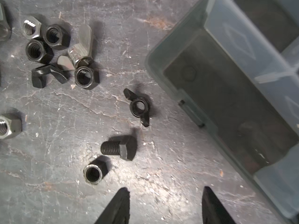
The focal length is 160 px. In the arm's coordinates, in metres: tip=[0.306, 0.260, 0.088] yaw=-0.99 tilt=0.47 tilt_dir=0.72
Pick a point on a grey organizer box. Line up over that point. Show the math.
Grey organizer box: at (232, 23)
Spot straight below the gripper: (171, 161)
Offset right in the image ≈ 0.044 m
Offset up in the image ≈ 0.109 m
Image right, in the arm's axes = (cos(yaw), sin(yaw)) = (cos(-0.99), sin(-0.99)) = (0.549, -0.836)
Image up, in the arm's axes = (-sin(yaw), cos(yaw)) = (0.836, 0.549)
Move = offset right · image right + offset up · image up = 0.044 · (0.549, -0.836) + 0.109 · (0.836, 0.549) = (0.115, 0.023) m
Target = tip + move = (0.306, 0.260) + (0.115, 0.023) = (0.421, 0.283) m
Length of the move = √(0.115² + 0.023²) = 0.117 m
Lined up before the move (within 0.02 m)? 0.117 ≥ 0.02, so no
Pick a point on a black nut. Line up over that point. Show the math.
Black nut: at (94, 173)
Spot straight below the gripper: (171, 161)
Offset right in the image ≈ -0.084 m
Offset up in the image ≈ -0.014 m
Image right, in the arm's axes = (cos(yaw), sin(yaw)) = (cos(-0.99), sin(-0.99)) = (0.549, -0.836)
Image up, in the arm's axes = (-sin(yaw), cos(yaw)) = (0.836, 0.549)
Move = offset right · image right + offset up · image up = -0.084 · (0.549, -0.836) + (-0.014) · (0.836, 0.549) = (-0.058, 0.063) m
Target = tip + move = (0.306, 0.260) + (-0.058, 0.063) = (0.248, 0.323) m
Length of the move = √((-0.058)² + 0.063²) = 0.086 m
Lined up before the move (within 0.02 m)? 0.086 ≥ 0.02, so no
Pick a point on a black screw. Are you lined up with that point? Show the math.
Black screw: at (118, 149)
Spot straight below the gripper: (171, 161)
Offset right in the image ≈ -0.052 m
Offset up in the image ≈ 0.015 m
Image right, in the arm's axes = (cos(yaw), sin(yaw)) = (cos(-0.99), sin(-0.99)) = (0.549, -0.836)
Image up, in the arm's axes = (-sin(yaw), cos(yaw)) = (0.836, 0.549)
Move = offset right · image right + offset up · image up = -0.052 · (0.549, -0.836) + 0.015 · (0.836, 0.549) = (-0.016, 0.052) m
Target = tip + move = (0.306, 0.260) + (-0.016, 0.052) = (0.290, 0.312) m
Length of the move = √((-0.016)² + 0.052²) = 0.054 m
Lined up (within 0.02 m)? 0.054 ≥ 0.02, so no
